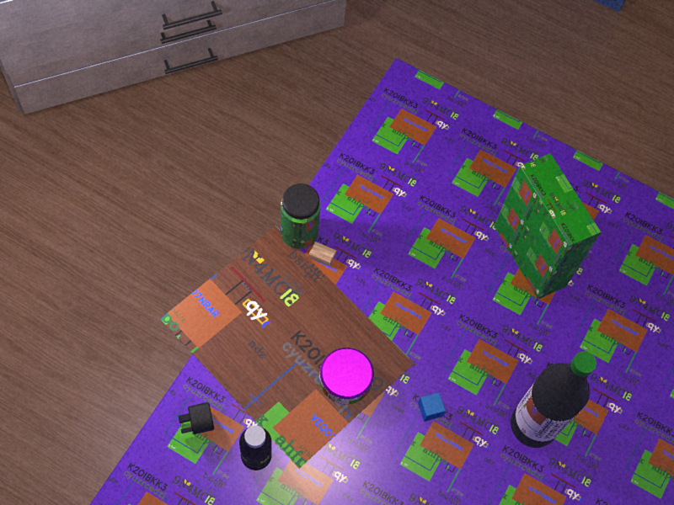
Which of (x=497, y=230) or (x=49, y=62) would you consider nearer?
(x=497, y=230)

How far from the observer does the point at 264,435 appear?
4.988 ft

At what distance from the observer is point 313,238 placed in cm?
175.4

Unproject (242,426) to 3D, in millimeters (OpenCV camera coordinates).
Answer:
(-147, 270, 1641)

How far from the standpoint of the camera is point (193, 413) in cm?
160.2

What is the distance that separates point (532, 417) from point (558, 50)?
1.502 metres

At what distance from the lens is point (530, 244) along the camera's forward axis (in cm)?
169.9

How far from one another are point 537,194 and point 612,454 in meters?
0.427

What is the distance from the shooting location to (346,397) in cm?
163.4

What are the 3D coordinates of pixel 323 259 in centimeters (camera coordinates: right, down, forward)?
(-2.3, 1.2, 174.8)

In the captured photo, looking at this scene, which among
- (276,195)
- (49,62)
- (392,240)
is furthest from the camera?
(276,195)

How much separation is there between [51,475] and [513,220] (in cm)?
117.2

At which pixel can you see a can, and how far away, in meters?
[346,375], 1.646 meters

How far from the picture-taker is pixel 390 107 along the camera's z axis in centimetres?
190.2

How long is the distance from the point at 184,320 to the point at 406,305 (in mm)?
364

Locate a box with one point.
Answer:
(545, 225)

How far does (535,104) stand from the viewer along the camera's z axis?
272.4 cm

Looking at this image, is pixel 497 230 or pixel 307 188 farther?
pixel 497 230

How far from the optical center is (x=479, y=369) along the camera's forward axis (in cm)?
170.1
